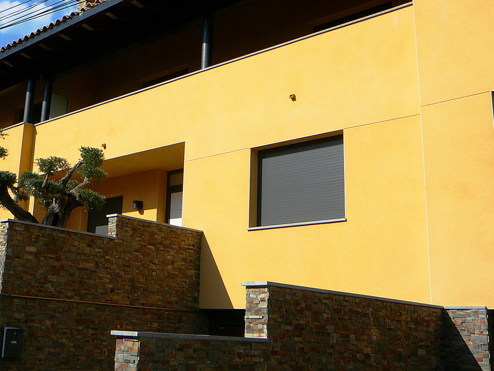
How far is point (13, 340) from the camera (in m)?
8.899
